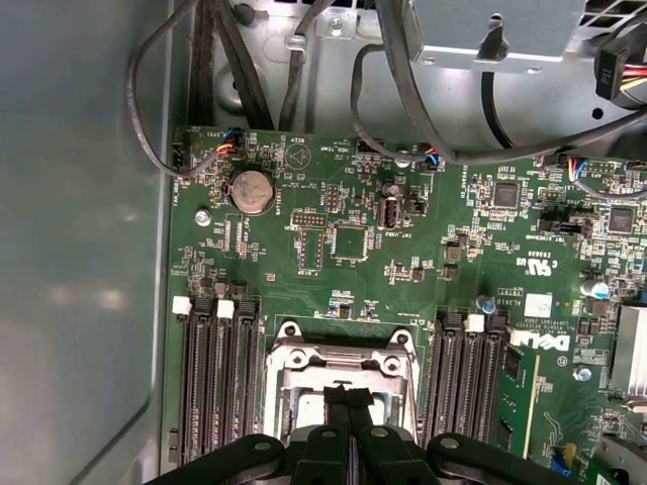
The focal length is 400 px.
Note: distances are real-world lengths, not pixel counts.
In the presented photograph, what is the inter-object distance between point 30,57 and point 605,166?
0.758 ft

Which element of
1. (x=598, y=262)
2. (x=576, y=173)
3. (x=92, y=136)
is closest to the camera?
(x=92, y=136)

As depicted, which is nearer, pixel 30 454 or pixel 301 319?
pixel 30 454

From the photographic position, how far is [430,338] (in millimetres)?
199

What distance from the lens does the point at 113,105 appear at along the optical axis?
5.61 inches

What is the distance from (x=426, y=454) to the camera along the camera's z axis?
0.346ft

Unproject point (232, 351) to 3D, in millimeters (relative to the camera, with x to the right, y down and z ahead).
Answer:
(-45, 51, 197)

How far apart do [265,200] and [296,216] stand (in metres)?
0.017

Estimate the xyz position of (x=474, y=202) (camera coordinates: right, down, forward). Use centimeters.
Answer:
(7.4, -2.2, 19.4)

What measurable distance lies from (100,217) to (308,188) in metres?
0.092

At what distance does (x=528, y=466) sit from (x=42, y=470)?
0.446ft

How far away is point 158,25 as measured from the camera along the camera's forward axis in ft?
0.556

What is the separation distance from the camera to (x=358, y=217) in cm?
19.5

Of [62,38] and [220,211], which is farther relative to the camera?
[220,211]

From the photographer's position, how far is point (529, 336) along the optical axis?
0.199 m

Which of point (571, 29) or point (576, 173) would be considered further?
point (576, 173)

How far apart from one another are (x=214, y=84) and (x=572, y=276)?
0.674 feet

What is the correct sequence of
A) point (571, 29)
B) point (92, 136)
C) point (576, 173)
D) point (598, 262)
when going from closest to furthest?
point (571, 29) < point (92, 136) < point (576, 173) < point (598, 262)

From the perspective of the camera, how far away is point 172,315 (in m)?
0.197

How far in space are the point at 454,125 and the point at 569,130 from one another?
0.060 meters

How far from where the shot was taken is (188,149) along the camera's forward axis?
0.628 ft

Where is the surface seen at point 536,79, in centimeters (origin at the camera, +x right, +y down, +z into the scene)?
(10.9, -8.6, 20.3)

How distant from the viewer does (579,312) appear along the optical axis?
0.649ft
